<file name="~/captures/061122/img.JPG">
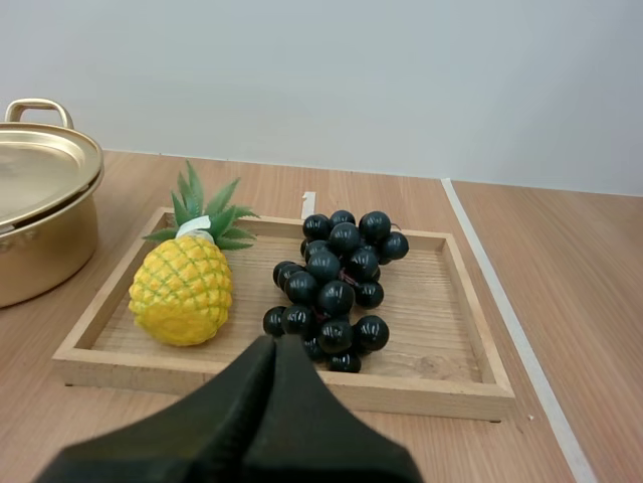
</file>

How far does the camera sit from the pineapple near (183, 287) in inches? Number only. 8.5
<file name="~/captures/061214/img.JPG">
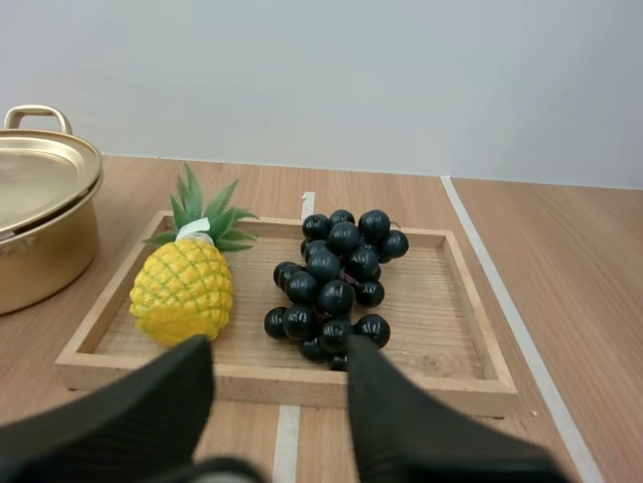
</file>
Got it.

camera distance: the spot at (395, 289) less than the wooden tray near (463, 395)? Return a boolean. False
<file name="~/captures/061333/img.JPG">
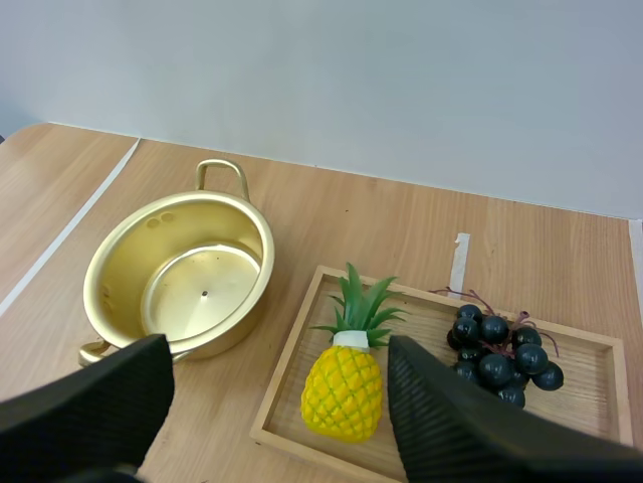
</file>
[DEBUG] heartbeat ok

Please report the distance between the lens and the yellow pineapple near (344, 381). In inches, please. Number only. 10.7
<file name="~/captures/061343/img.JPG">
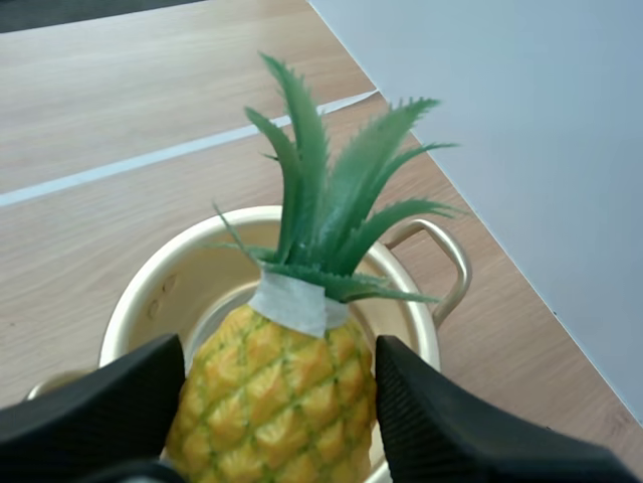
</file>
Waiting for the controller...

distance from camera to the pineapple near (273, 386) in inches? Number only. 3.7
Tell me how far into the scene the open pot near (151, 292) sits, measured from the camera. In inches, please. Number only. 8.1
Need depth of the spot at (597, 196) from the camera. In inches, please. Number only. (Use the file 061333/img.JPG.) 15.4
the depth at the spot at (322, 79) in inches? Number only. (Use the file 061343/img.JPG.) 16.0
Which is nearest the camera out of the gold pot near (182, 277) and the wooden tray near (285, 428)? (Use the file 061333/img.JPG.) wooden tray
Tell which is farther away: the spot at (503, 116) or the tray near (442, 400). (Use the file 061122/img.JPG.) spot at (503, 116)
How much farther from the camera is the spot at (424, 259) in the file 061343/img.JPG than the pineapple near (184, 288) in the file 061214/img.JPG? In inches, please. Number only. 3.5
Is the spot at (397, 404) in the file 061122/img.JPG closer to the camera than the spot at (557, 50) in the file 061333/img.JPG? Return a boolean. True
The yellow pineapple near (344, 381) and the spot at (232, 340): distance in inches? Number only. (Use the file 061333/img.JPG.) 4.8
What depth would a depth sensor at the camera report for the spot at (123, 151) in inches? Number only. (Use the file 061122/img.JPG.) 18.6
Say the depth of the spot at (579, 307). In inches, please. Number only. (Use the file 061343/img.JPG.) 10.6
